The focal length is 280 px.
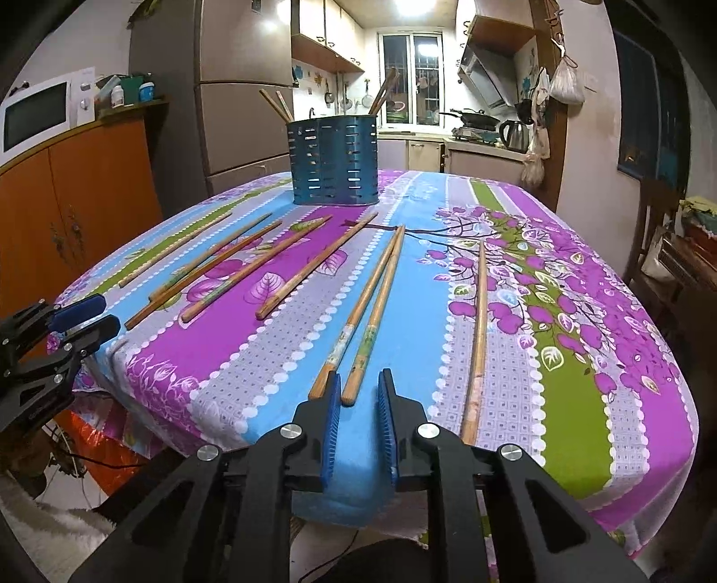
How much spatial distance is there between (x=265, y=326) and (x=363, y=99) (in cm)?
358.3

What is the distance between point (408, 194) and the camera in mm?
445

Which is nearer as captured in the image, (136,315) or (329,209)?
(136,315)

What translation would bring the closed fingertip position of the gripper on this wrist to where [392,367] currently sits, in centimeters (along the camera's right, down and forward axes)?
(1.8, -0.4, 1.4)

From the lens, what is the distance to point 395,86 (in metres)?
2.622

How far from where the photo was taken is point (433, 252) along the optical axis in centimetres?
25.5

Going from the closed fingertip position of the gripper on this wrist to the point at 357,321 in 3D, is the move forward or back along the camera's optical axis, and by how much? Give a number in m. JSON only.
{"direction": "forward", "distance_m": 0.044}

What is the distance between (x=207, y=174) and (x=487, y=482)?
1.034 meters

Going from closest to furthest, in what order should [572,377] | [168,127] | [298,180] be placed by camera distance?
1. [572,377]
2. [298,180]
3. [168,127]

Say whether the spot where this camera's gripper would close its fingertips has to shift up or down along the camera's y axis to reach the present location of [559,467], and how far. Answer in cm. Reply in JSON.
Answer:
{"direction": "down", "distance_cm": 3.5}

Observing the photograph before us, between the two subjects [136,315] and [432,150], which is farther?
[432,150]

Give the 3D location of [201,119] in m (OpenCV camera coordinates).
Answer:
(-0.516, -0.619, 0.649)

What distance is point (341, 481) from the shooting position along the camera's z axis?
0.099 m

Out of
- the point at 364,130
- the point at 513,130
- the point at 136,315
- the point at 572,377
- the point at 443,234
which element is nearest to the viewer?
the point at 572,377

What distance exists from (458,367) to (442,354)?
0.52 inches

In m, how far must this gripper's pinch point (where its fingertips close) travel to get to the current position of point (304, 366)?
0.034

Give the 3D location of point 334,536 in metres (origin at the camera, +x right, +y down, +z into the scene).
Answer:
(-0.057, 0.589, 0.522)

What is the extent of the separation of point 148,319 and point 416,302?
0.222m

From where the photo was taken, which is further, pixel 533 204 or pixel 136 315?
pixel 533 204

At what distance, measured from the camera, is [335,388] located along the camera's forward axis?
11.0 centimetres

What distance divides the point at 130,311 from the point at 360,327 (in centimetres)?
22.0

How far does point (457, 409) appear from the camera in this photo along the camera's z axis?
118 mm

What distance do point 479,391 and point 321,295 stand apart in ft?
0.422

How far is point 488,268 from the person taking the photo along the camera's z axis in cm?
22.5

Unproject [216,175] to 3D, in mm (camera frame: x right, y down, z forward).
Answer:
(-488, -453, 789)

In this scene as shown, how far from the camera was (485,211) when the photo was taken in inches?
13.89

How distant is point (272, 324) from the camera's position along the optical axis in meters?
0.177
